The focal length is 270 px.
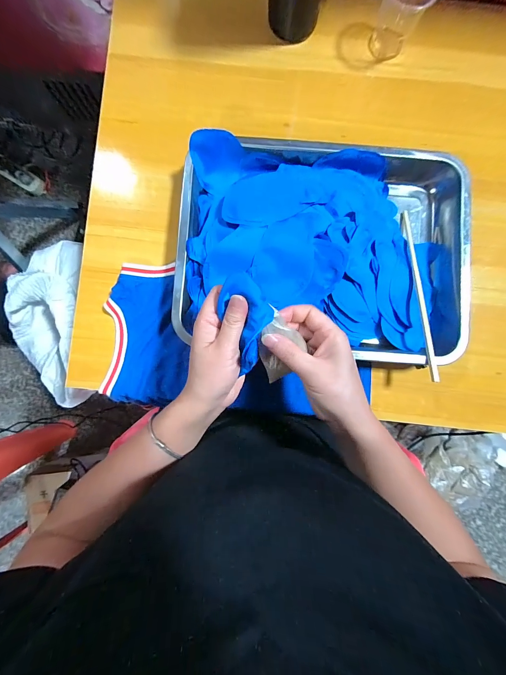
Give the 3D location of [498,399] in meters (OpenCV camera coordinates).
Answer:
(0.336, 0.084, 0.369)

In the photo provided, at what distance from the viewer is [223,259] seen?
31.7 centimetres

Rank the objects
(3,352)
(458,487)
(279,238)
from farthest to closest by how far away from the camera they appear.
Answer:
(3,352), (458,487), (279,238)

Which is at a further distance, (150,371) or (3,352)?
(3,352)

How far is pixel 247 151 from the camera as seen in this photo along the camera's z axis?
347 millimetres

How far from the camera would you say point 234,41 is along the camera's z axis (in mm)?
424

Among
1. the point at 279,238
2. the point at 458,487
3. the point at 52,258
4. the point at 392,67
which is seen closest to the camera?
the point at 279,238

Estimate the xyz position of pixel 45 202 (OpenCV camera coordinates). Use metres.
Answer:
(-0.703, -0.454, 0.912)

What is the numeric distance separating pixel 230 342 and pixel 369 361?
217 millimetres

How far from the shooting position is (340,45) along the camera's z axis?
413mm

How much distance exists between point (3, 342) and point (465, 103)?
123.4 centimetres

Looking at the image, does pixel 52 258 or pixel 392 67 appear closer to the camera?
pixel 392 67

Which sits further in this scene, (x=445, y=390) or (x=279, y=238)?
(x=445, y=390)

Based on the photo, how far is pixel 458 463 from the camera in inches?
28.60

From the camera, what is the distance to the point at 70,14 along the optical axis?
50.6cm

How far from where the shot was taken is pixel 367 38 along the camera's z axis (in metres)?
0.412

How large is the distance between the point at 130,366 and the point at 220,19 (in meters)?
0.552

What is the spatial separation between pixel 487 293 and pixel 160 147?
0.526 metres

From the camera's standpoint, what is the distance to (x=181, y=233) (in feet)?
1.079

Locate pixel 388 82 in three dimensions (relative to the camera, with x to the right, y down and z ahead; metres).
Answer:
(0.206, -0.386, 0.409)

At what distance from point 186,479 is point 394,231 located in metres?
0.402

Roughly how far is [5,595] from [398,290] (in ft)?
1.539

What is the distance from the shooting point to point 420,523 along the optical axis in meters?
0.255
